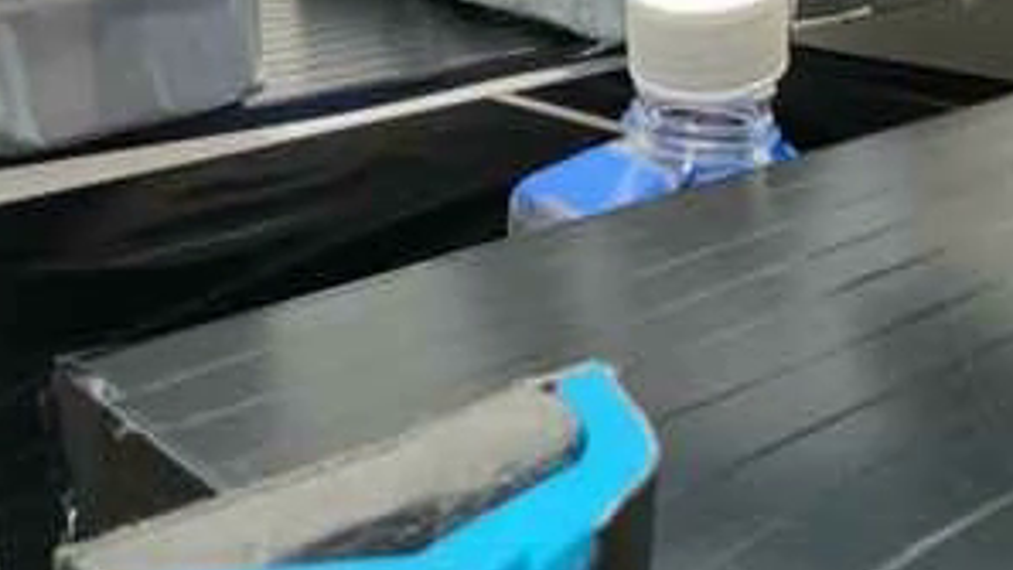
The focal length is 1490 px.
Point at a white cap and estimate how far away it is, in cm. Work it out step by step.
Position in the image: (704, 1)
Endpoints: (625, 22), (789, 22)
Apparent size = 789 − 625 = 164 px
Real size ≈ 4.0 cm
Distance = focal length × real size ÷ apparent size = 1490 × 4.0 ÷ 164 = 36.3 cm
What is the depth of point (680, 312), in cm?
25.7
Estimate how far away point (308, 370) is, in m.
0.235
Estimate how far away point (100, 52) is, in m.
0.355
